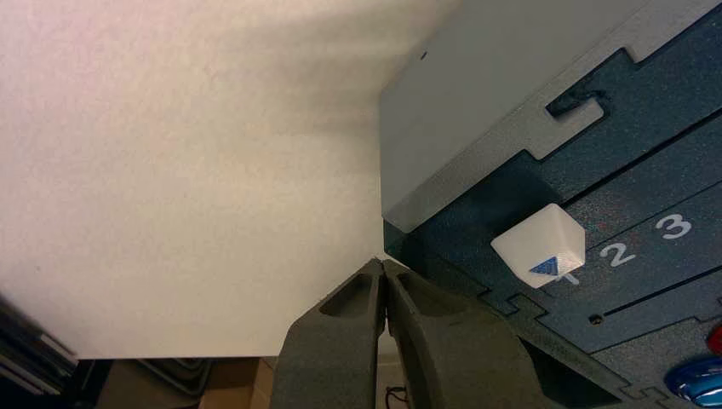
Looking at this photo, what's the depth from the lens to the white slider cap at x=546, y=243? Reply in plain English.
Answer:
The z-distance from the camera to the white slider cap at x=546, y=243 is 90mm.
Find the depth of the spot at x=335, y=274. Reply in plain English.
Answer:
In camera coordinates, the spot at x=335, y=274 has a depth of 259mm.
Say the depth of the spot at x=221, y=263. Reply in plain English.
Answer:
Seen from the camera, the spot at x=221, y=263 lies at a depth of 256mm.
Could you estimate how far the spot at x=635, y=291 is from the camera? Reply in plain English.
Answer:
The spot at x=635, y=291 sits 113mm from the camera.
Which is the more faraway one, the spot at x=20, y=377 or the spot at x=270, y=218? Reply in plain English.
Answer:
Ranking the spot at x=20, y=377 and the spot at x=270, y=218 by depth, the farther comes out as the spot at x=20, y=377.
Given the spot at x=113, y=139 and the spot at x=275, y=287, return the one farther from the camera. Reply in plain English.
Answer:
Between the spot at x=113, y=139 and the spot at x=275, y=287, the one lying at greater depth is the spot at x=275, y=287.
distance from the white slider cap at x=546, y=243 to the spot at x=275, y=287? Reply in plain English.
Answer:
distance from the white slider cap at x=546, y=243 to the spot at x=275, y=287 is roughly 218mm
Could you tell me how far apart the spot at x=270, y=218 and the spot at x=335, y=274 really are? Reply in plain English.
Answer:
A string stretched from the spot at x=270, y=218 to the spot at x=335, y=274 would measure 65mm.
